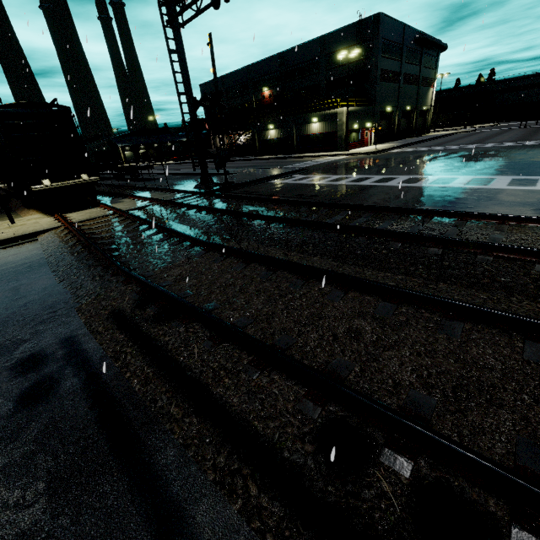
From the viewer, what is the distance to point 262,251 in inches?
268

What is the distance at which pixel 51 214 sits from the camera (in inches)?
560

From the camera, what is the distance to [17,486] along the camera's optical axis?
2477mm

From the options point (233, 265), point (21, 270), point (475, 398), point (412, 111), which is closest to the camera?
point (475, 398)

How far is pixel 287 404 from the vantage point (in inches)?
107

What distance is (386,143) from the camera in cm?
4144

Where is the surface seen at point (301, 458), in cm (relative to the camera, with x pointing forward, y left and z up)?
(229, -27, -160)

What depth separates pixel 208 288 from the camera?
17.3 ft

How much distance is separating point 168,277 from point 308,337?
3.70 meters

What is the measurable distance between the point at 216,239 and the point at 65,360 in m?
5.00

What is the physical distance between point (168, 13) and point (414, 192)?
14393 millimetres

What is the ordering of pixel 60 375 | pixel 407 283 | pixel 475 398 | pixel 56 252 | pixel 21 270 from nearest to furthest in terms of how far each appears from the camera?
pixel 475 398
pixel 60 375
pixel 407 283
pixel 21 270
pixel 56 252

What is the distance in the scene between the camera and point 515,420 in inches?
92.0

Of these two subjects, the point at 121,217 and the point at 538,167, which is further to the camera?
the point at 538,167

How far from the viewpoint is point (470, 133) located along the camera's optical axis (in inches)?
1766

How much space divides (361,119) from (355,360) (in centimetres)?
4063

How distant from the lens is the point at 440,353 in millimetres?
3117

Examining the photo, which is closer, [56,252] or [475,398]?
[475,398]

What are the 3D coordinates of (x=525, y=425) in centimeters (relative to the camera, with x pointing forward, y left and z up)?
(229, -216, -132)

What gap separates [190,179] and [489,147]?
27.8 metres

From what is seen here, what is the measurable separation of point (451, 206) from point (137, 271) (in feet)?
32.0

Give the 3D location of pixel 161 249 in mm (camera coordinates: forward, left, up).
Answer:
(7777, 3123, 595)

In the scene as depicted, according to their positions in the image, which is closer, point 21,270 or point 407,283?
point 407,283
